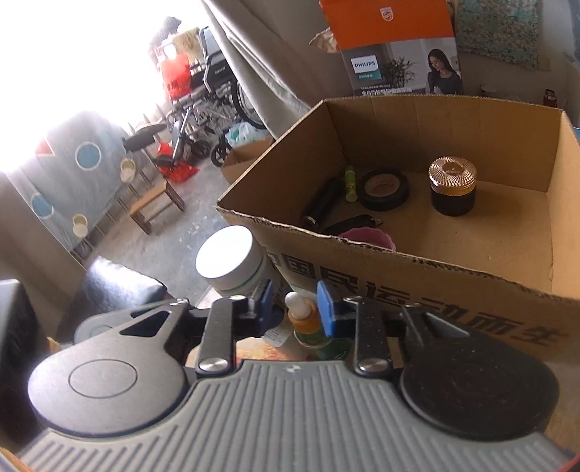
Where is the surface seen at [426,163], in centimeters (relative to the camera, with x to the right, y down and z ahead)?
(18.0, -7.9, 33.0)

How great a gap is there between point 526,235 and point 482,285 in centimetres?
18.5

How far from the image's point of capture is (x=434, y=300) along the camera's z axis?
0.511ft

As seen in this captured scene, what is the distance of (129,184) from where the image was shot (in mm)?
2002

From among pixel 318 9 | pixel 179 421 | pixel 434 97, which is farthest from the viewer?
pixel 318 9

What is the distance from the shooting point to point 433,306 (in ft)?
0.54

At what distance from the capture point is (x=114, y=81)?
1658 mm

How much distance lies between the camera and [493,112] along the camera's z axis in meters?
0.22

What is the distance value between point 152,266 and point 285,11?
1.52 metres

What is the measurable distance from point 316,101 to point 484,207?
123.8 centimetres

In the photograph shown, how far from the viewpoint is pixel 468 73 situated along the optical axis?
46.00 inches

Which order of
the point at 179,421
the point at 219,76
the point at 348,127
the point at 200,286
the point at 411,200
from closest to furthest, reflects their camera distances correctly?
the point at 179,421 < the point at 411,200 < the point at 348,127 < the point at 200,286 < the point at 219,76

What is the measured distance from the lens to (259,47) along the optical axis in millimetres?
1085

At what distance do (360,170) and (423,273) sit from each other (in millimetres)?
285

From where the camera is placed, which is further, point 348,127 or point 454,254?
point 348,127

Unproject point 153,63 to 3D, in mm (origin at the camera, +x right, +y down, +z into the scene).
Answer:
(-1226, -1382, 1842)

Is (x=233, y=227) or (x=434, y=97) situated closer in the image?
(x=233, y=227)

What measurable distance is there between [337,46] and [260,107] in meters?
0.63

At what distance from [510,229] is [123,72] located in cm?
254.7

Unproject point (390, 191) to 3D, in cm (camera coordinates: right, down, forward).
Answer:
(12.4, -3.8, 33.0)

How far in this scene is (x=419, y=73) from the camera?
82.6 centimetres

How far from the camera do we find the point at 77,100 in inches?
57.78

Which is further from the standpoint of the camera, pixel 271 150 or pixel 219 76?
pixel 219 76
